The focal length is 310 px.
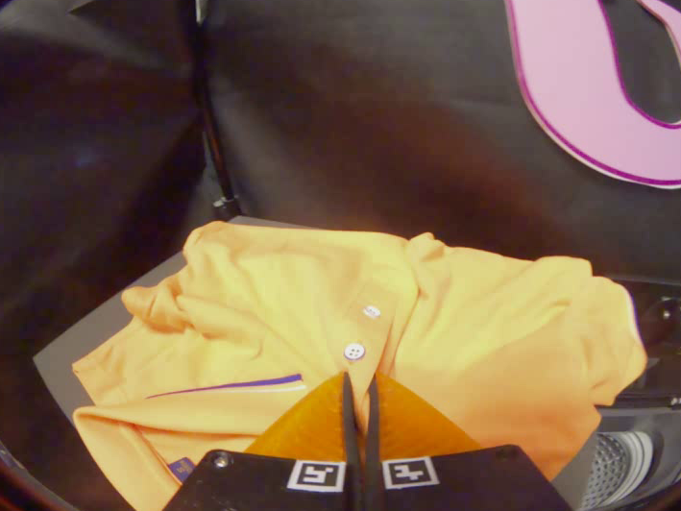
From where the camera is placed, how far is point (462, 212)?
277 mm

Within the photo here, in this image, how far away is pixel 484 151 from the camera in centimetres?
22.9

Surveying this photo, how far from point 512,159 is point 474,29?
13.0 centimetres

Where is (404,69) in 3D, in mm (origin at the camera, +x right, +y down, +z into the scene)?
(50, -177, 214)

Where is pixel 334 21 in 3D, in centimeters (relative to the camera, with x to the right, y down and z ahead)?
(-1.1, -23.8, 20.5)

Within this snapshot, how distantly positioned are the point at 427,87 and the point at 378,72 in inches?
1.81

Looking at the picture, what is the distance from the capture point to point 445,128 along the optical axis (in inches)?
9.19

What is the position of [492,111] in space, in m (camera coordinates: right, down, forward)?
(0.118, -0.131, 0.204)

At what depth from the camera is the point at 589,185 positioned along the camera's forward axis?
0.20 meters

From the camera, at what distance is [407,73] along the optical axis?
216 mm

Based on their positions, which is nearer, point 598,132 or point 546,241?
point 598,132

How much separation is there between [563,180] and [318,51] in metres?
0.26

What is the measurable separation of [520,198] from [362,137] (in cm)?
15.7

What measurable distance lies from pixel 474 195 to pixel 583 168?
0.345 feet

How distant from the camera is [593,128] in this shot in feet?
0.54

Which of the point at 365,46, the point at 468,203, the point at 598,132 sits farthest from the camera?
the point at 468,203

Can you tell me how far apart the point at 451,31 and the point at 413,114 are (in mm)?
94

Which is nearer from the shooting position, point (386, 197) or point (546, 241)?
point (546, 241)

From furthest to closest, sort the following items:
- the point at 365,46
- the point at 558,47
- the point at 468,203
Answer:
the point at 468,203 > the point at 365,46 > the point at 558,47

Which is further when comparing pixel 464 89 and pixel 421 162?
pixel 421 162

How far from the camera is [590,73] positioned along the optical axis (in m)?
0.13

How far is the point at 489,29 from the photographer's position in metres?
0.16

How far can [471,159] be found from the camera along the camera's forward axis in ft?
0.79
